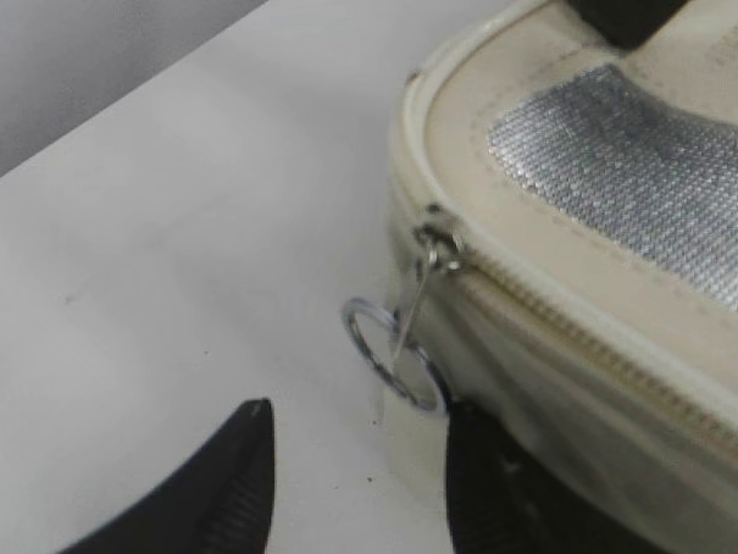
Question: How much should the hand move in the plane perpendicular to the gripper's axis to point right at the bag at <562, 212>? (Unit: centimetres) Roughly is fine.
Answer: right: 3, up: 5

